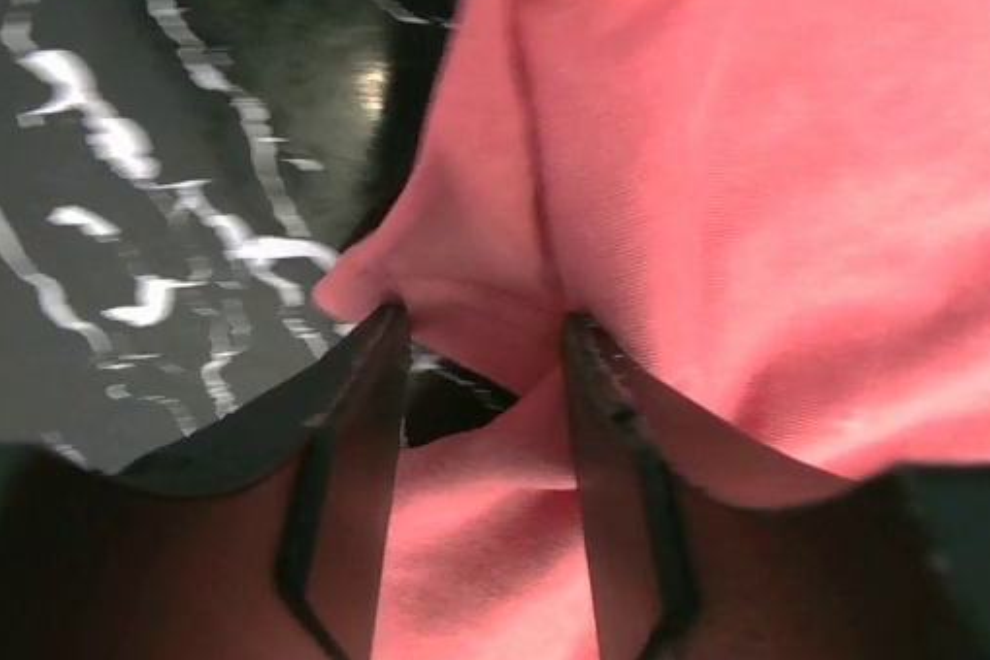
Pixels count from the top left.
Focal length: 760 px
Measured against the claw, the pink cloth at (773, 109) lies right.
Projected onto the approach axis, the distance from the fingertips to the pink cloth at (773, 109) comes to 0.021 m.
